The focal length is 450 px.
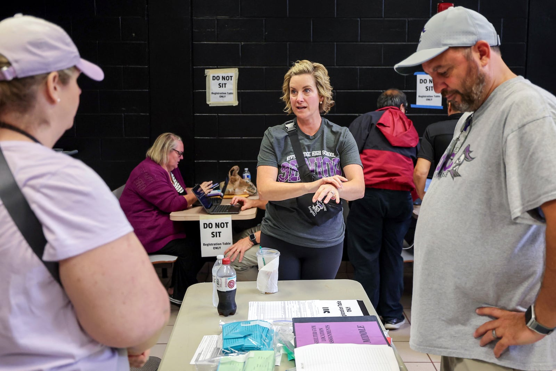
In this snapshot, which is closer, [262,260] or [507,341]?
[507,341]

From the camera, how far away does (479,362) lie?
1186 mm

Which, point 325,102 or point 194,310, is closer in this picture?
point 194,310

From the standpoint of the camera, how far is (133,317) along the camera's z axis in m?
0.82

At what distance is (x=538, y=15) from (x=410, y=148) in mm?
2221

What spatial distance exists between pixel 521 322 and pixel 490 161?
1.29 feet

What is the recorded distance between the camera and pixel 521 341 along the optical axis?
1078 millimetres

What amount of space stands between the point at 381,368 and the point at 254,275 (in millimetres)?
1978

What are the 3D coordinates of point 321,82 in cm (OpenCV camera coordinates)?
(23, -53, 232)

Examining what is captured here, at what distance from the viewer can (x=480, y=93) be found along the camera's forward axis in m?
1.19

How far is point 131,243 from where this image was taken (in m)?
0.82

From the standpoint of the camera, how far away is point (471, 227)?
3.76 feet

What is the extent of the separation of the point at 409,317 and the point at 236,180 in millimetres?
1904

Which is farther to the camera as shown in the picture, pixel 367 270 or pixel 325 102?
pixel 367 270

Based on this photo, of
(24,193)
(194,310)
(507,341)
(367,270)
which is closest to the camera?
(24,193)

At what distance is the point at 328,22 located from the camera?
4.36 metres

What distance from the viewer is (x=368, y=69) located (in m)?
4.43

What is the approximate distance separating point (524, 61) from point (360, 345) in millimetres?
4157

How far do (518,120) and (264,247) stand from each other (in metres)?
1.48

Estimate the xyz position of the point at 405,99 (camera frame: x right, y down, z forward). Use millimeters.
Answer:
(1045, -705, 3697)

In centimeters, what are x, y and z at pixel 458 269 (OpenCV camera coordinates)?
(47, 22, 117)

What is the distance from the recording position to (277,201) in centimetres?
220

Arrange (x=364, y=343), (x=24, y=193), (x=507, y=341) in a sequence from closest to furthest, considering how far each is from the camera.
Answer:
(x=24, y=193) → (x=507, y=341) → (x=364, y=343)
